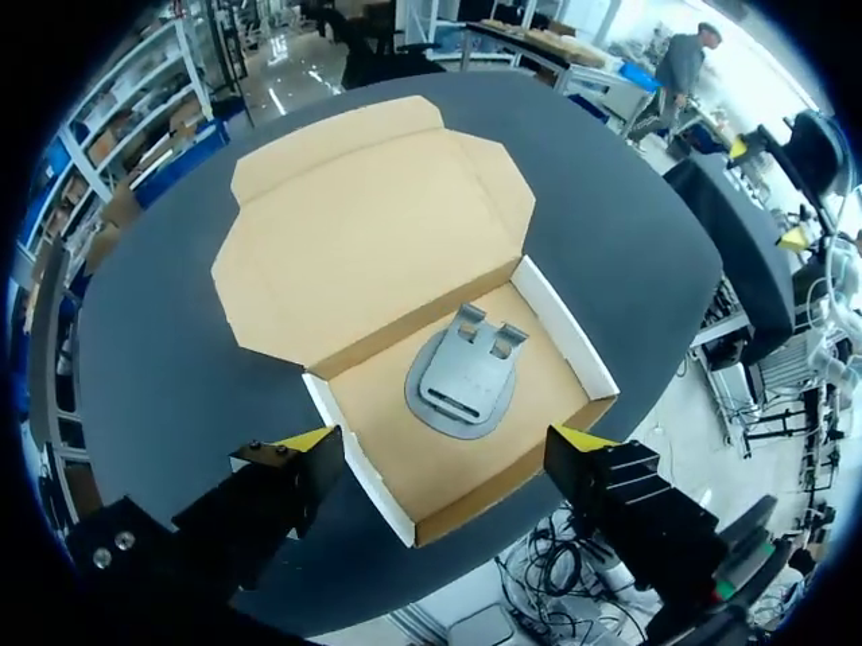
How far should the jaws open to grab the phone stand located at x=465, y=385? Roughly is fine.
9cm
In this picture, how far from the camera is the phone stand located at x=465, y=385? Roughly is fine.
22cm
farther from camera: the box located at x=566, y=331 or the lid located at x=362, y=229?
the box
